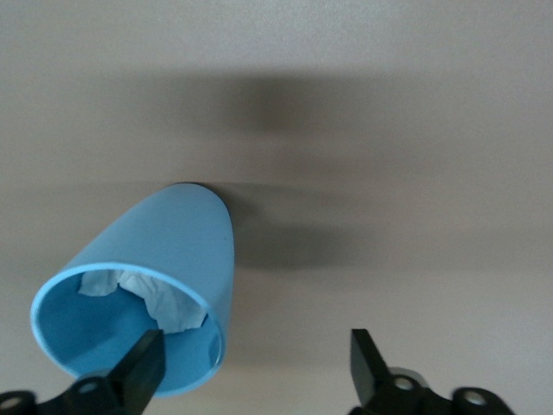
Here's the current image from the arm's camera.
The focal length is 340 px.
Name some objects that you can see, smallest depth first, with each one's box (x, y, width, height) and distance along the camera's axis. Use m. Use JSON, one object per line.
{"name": "blue plastic cup", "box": [31, 183, 203, 213], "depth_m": 0.148}
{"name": "white crumpled tissue", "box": [78, 270, 129, 64], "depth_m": 0.184}

